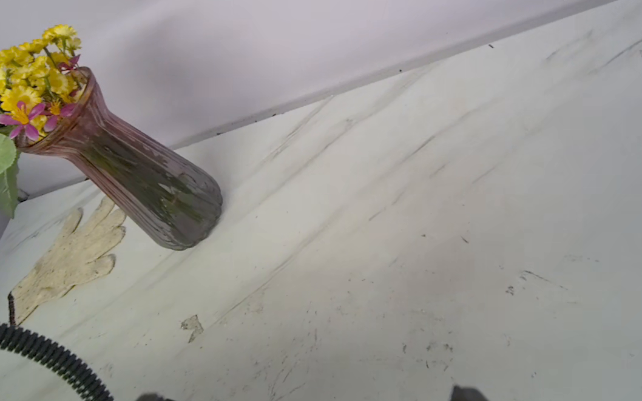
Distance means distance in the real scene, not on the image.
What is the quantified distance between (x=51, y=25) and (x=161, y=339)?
405 mm

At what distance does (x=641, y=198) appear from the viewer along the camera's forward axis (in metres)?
0.330

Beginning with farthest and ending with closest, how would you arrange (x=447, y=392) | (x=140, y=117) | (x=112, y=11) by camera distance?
(x=140, y=117)
(x=112, y=11)
(x=447, y=392)

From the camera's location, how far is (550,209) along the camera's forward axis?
355 mm

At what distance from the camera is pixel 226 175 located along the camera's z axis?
1.840 ft

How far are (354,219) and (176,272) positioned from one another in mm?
236

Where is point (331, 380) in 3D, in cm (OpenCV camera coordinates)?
(0.8, 14.5, 36.3)

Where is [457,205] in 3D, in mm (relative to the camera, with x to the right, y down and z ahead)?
(127, 3, 392)

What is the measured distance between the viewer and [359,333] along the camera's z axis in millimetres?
373

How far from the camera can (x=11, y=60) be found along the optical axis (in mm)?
347

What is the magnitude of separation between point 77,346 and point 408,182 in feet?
1.501

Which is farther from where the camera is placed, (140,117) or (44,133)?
(140,117)

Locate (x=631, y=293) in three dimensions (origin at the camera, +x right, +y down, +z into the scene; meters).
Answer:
(0.220, 0.061, 0.303)

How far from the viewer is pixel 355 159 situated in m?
0.473

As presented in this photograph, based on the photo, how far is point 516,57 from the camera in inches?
17.56

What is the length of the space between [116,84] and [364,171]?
398 millimetres

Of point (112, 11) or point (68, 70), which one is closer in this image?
point (68, 70)

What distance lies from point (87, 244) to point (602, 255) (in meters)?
0.642

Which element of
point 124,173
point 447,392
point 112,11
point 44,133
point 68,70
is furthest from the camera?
point 112,11

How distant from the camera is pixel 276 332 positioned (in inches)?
16.07

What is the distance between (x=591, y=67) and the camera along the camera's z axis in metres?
0.403

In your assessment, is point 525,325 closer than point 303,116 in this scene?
Yes

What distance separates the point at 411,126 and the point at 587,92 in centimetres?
16.6
